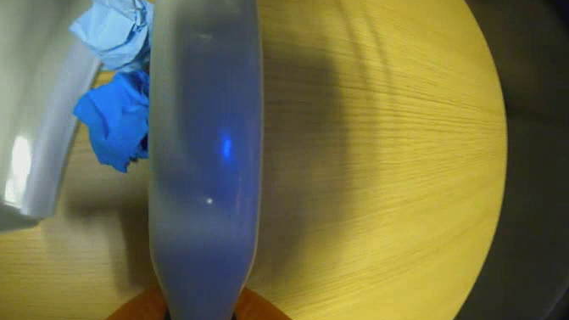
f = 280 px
Prompt: For this image, determine the depth of the surface at (416, 254). Give it in cm. Just the number.
Response: 26.1

Prompt: Give the depth of the surface at (21, 301) relative to the camera. Give it in cm. Just the number.
Response: 9.1

Prompt: Find the depth of the surface at (285, 294). Give it in cm. Just the number.
Response: 18.5

Prompt: Quick one: depth of the surface at (392, 260)? Give it in cm. Just the number.
Response: 24.1

Prompt: Tell me how far it is between the surface at (21, 301) and the surface at (299, 309). Give it in cm. Just the number.
Response: 21.6

Prompt: How far does the surface at (299, 309) lie from the point of view of this shot? Give it in cm. Just the number.
Response: 19.3

Prompt: Estimate how far from the lens the surface at (320, 317) is. Give it in cm. Just the number.
Response: 20.4

